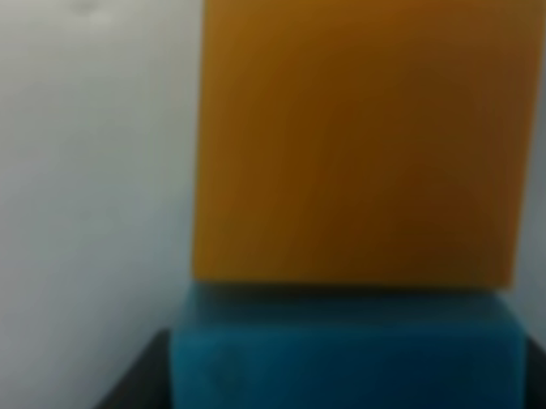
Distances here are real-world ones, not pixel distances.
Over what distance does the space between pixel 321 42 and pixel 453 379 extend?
44 mm

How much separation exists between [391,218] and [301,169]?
0.013 meters

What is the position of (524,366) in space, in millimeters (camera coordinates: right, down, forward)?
(32, 20, 101)

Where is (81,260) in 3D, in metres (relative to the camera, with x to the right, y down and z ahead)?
(-0.034, 0.010, 0.143)

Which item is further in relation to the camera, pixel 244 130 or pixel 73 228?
pixel 73 228

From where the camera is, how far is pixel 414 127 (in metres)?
0.098

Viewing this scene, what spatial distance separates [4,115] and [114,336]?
44 millimetres

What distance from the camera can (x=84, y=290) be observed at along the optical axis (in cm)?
14.4

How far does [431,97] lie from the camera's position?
9.8 centimetres

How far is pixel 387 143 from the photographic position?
9.7cm

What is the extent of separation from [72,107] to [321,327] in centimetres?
6.3

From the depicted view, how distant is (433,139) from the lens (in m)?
0.098

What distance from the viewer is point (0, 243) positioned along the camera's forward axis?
0.140m

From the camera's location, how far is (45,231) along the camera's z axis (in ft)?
0.461

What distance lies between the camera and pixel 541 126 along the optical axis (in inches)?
5.87

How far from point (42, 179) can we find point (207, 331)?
0.056 metres

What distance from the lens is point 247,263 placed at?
10.1cm

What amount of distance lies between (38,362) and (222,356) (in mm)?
62

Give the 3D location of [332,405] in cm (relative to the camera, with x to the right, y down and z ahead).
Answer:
(0.7, 2.4, 9.8)

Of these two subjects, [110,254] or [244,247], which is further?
[110,254]

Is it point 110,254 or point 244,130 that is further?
point 110,254
